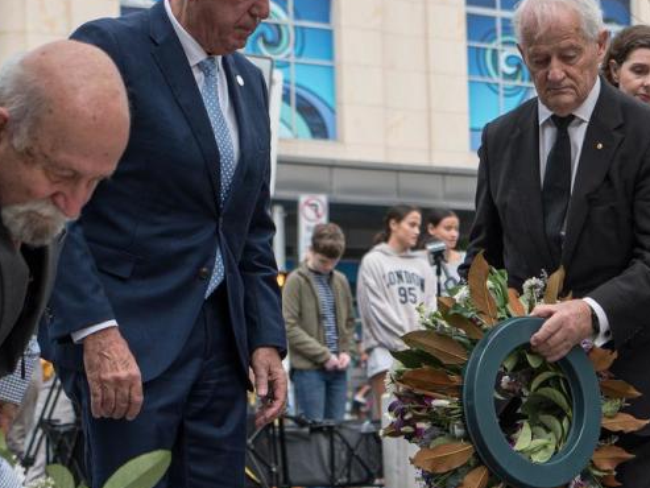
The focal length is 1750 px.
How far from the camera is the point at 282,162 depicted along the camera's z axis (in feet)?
113

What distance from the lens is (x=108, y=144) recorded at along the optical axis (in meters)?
3.14

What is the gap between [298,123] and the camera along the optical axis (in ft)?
118

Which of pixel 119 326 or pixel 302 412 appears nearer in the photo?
pixel 119 326

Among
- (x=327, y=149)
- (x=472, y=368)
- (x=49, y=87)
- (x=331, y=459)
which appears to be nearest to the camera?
(x=49, y=87)

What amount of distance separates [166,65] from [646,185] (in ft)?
4.62

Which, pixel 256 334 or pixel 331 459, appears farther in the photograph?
pixel 331 459

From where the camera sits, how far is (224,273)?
4831 millimetres

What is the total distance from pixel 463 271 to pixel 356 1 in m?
31.6

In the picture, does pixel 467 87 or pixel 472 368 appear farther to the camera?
pixel 467 87

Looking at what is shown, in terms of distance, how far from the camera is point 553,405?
4785mm

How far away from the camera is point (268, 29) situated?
116 ft

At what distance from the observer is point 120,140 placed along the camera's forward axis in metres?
3.17

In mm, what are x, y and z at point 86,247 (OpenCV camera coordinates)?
(-641, 9, 4707)

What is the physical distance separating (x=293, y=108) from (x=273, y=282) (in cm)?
3089

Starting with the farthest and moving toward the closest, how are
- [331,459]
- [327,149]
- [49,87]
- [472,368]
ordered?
[327,149], [331,459], [472,368], [49,87]

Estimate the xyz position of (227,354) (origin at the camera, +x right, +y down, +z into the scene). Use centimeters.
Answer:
(-27, 31, 487)

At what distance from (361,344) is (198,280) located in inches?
365

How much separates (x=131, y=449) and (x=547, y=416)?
112cm

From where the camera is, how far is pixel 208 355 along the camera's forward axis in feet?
15.8

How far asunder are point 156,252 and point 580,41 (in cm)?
136

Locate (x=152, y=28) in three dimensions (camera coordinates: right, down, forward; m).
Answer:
(-0.48, -0.60, 4.86)

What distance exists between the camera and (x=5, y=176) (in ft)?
10.6
